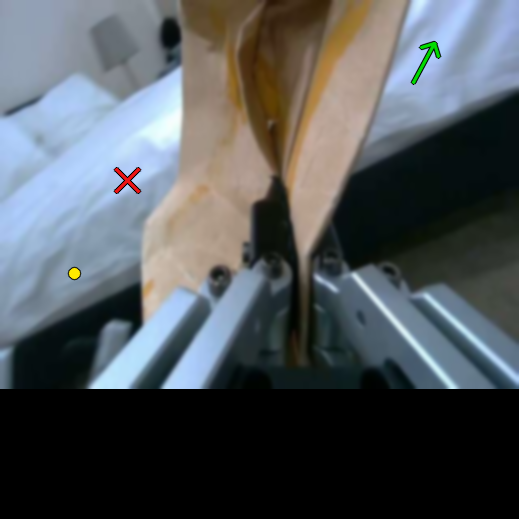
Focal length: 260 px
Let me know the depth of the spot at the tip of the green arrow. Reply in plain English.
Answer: Measured from the camera, the spot at the tip of the green arrow is 17.6 inches away.
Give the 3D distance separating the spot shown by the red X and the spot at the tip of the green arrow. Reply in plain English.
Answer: Between the spot shown by the red X and the spot at the tip of the green arrow, the distance is 22.8 inches.
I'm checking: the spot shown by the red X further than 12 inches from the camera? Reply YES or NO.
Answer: YES
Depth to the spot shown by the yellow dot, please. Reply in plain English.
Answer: From the viewpoint of this photo, the spot shown by the yellow dot is 20.8 inches away.
